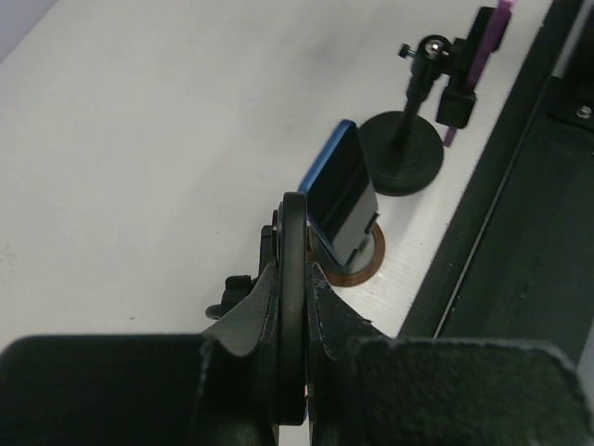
more distant of the spot at (x=335, y=218) / the spot at (x=23, y=201) - the spot at (x=23, y=201)
depth order the spot at (x=375, y=155) vs the spot at (x=300, y=405) - farther - the spot at (x=375, y=155)
range to the spot at (x=282, y=95) - 19.4 inches
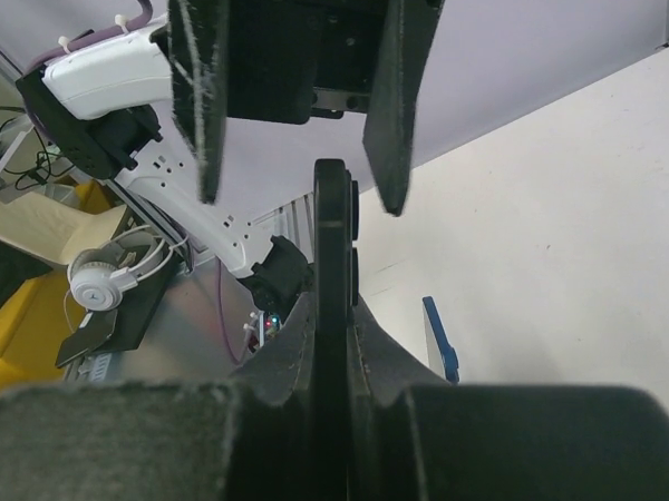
more distant of the spot at (x=529, y=306) / the spot at (x=548, y=45) - the spot at (x=548, y=45)
depth order the spot at (x=348, y=160) vs the spot at (x=368, y=85) - farther - the spot at (x=348, y=160)
range to the spot at (x=571, y=106) - 28.5 inches
